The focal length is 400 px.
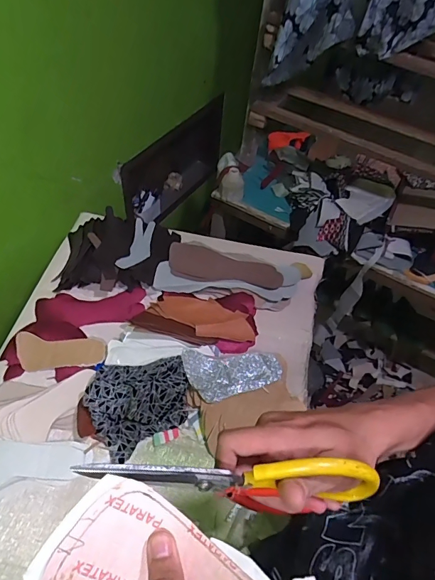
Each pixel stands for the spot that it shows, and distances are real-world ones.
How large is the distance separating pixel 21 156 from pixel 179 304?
0.665 meters

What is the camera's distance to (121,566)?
0.775 ft

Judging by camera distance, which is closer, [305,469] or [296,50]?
[305,469]

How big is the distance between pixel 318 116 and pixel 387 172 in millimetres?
280

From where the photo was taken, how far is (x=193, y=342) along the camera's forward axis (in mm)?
779

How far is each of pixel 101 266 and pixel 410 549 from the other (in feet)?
2.331

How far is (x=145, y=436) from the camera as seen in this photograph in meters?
0.694

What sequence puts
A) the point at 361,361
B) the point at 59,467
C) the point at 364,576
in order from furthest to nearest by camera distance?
the point at 361,361, the point at 59,467, the point at 364,576

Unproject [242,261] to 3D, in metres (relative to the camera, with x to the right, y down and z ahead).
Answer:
(0.057, -0.065, 0.921)

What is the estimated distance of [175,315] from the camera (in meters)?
0.834

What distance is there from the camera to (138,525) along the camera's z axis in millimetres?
244

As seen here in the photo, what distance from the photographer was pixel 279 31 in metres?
0.959

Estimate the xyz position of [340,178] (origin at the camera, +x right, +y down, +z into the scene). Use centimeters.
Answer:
(38.5, -34.9, 127.7)

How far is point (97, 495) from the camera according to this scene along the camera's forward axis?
0.243 meters

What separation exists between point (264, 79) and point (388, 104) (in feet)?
1.414

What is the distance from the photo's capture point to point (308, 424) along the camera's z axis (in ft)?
0.989

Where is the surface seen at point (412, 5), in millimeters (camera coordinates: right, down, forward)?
(378, -552, 808)

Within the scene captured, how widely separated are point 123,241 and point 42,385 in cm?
34.4

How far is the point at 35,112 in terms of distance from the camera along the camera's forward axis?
1.064 m

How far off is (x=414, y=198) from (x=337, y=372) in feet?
2.487

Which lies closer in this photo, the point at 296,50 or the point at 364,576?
the point at 364,576

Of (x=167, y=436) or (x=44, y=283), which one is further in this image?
(x=44, y=283)

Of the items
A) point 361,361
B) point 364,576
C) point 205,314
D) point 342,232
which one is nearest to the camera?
point 364,576
